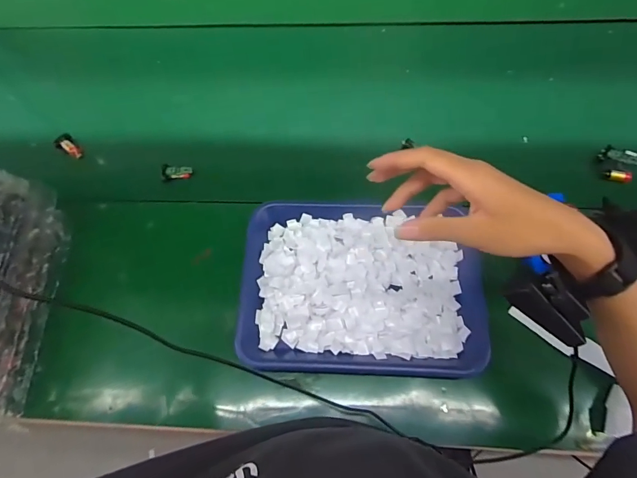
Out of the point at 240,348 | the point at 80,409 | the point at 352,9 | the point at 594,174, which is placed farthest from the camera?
the point at 352,9

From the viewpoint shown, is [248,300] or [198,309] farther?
[198,309]

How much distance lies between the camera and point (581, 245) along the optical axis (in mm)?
289

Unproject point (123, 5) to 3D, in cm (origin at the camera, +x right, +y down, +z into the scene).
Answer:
(-46.3, -55.5, 94.6)

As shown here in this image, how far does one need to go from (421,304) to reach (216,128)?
47.1 centimetres

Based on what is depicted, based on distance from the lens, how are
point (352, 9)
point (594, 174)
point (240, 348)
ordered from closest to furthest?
1. point (240, 348)
2. point (594, 174)
3. point (352, 9)

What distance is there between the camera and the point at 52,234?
64.4cm

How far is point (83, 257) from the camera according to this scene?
2.023ft

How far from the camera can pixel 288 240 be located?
62.6 cm

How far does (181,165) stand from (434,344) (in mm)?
502

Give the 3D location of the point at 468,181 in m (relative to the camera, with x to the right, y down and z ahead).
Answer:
(0.112, -0.043, 0.297)

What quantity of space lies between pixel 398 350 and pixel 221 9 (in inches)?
35.74

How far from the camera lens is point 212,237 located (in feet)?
2.284

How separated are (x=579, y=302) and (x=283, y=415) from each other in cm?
38.4

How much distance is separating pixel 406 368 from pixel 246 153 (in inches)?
18.21

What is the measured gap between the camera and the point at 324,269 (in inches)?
23.15

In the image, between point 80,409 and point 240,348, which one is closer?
point 240,348

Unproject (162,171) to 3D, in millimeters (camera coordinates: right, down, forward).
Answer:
(-268, -116, 684)

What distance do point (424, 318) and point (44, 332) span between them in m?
0.557

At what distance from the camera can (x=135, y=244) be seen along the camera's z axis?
0.650 metres

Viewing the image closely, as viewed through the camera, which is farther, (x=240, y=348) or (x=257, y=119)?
(x=257, y=119)

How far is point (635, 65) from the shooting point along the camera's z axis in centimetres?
147.5

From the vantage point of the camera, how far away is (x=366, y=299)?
0.573m
